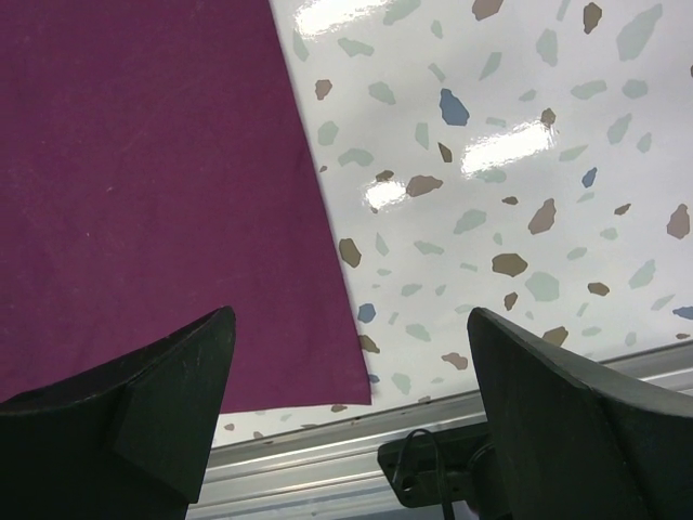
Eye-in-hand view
Prompt: The surface at column 82, row 380 and the surface at column 382, row 216: distance? Round it. Reply in plain English.
Response: About 19 cm, straight-line.

Prompt: The surface at column 543, row 314 and the surface at column 339, row 51: distance? Round it. Reply in plain English.
Response: About 20 cm, straight-line.

Prompt: The surface at column 425, row 389 and the surface at column 29, row 343: distance? Round it. Reply in plain English.
Response: About 31 cm, straight-line.

Prompt: is the surface at column 382, row 216 further away than 20 cm from cam
Response: yes

Prompt: I want to know how far the surface at column 82, row 380 is from the camera. Round it. Reply in plain English.
Response: Estimated at 8 cm.

Prompt: how far away is the surface at column 339, row 51 from the camera in this shot
Round it. Reply in plain English.
Response: The surface at column 339, row 51 sits about 22 cm away.

Prompt: Please compare the surface at column 543, row 314 and the surface at column 29, row 343 and say which is nearer to the camera. Reply in plain English.
Response: The surface at column 543, row 314, it seems.

